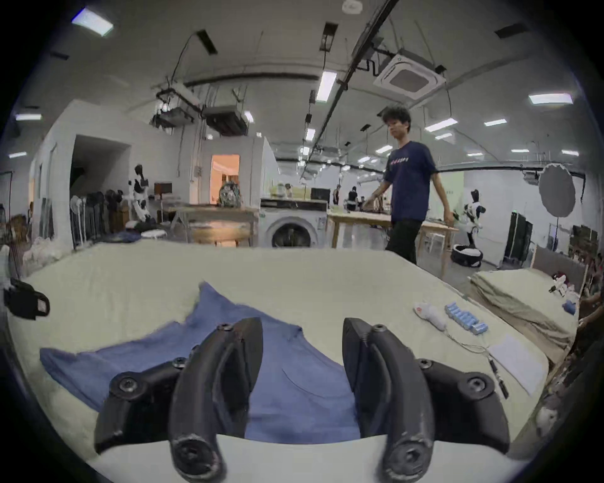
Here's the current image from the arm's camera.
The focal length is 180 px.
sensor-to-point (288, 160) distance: 8.47 m
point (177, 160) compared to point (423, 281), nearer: Point (423, 281)
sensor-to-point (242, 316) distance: 0.40 m
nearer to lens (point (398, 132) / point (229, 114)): Point (398, 132)
